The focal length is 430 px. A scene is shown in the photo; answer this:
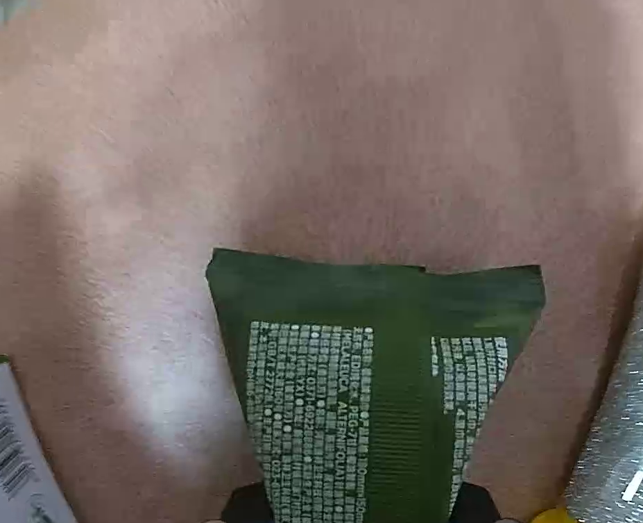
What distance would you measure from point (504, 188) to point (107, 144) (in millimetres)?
91

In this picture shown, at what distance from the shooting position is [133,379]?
0.312 ft

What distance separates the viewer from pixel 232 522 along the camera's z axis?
7.7cm

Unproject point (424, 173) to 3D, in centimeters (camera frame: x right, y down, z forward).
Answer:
(2.2, -2.0, 8.9)

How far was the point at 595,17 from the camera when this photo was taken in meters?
0.083

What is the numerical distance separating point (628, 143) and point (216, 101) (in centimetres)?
10.1

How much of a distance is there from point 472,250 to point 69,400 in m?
0.109

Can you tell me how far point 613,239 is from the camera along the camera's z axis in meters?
0.090

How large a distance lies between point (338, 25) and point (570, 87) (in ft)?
0.186

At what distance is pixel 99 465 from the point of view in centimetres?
9.8

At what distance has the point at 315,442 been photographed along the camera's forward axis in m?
0.077

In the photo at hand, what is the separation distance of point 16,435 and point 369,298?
107 mm

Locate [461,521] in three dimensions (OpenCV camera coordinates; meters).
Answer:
(0.030, 0.054, 0.075)

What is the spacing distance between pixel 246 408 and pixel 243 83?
0.069 meters

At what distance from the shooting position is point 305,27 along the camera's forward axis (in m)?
0.086

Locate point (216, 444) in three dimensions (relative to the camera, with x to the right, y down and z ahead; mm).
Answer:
(-27, 45, 97)

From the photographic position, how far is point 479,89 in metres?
0.087

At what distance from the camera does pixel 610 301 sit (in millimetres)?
92
